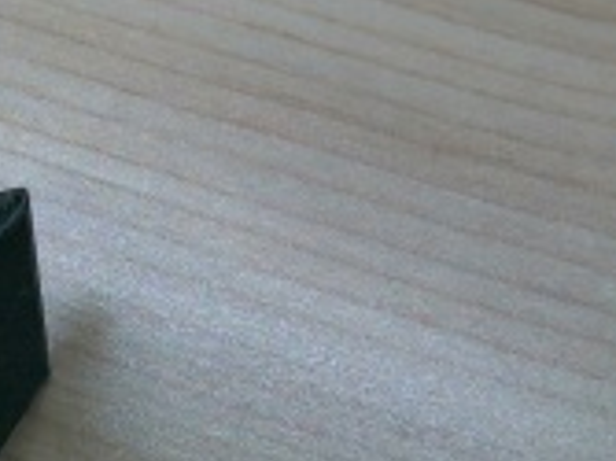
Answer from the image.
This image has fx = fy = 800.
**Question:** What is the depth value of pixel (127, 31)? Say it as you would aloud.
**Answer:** twelve centimetres

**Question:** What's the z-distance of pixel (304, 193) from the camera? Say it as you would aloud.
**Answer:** eleven centimetres

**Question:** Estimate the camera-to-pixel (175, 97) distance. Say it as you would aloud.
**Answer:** twelve centimetres

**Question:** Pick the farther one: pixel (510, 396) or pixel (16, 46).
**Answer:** pixel (16, 46)

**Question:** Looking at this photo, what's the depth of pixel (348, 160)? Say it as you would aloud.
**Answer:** eleven centimetres

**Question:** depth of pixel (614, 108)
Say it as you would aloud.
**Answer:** eleven centimetres

